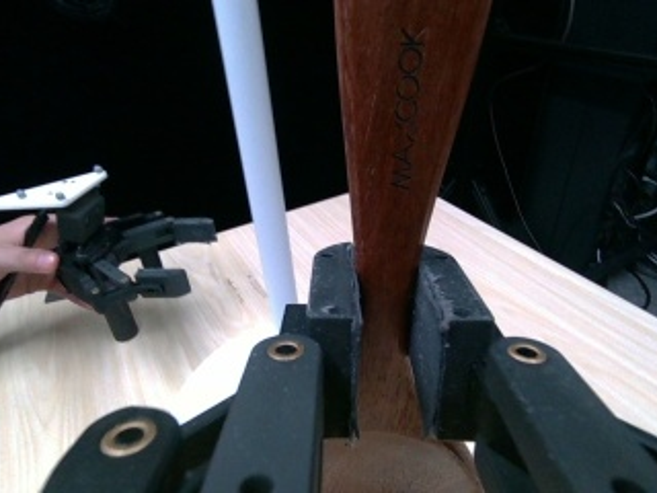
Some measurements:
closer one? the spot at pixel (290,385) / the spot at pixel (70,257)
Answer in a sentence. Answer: In this photo, of the spot at pixel (290,385) and the spot at pixel (70,257), the one closer to the camera is the spot at pixel (290,385).
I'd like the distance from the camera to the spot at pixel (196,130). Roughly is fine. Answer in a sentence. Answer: Measured from the camera, the spot at pixel (196,130) is 1060 mm away.
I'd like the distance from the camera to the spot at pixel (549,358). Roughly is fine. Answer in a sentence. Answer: The depth at the spot at pixel (549,358) is 66 mm.
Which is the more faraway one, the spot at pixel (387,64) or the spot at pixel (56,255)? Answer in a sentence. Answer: From the camera's viewpoint, the farther of the spot at pixel (387,64) and the spot at pixel (56,255) is the spot at pixel (56,255).
